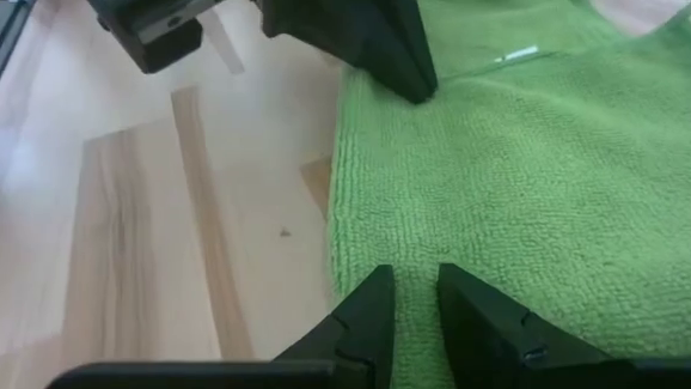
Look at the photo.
- For the next grasp on the towel at (534, 199), shift left or shift right?
= right
- How far does the towel at (534, 199) lie from the point of view of this shot? I need it in mm. Roughly is fine. Digits only.
= 128
